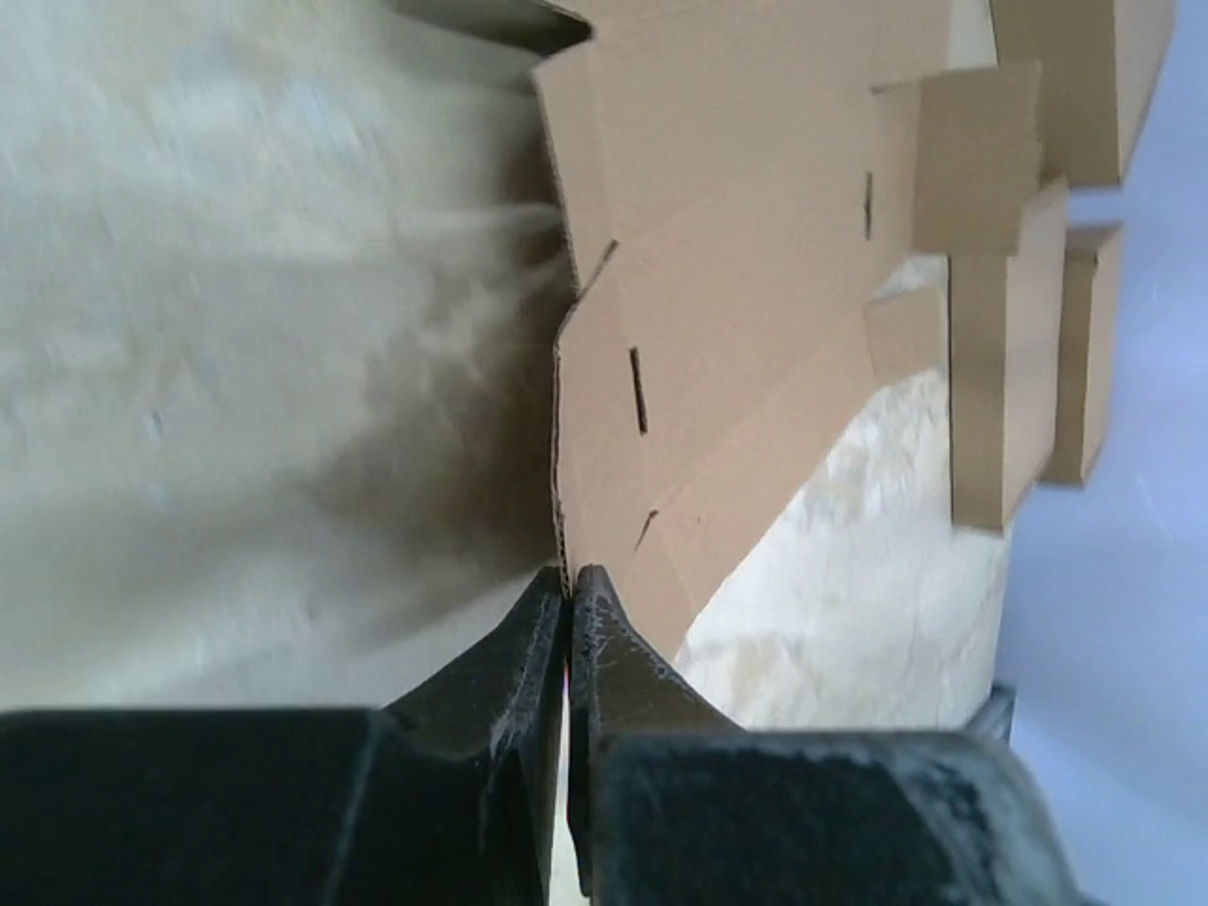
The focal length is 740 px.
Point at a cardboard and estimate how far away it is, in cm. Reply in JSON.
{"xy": [1097, 246], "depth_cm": 51.3}
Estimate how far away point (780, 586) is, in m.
0.33
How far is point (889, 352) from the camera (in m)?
0.37
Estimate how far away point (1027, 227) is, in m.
0.43
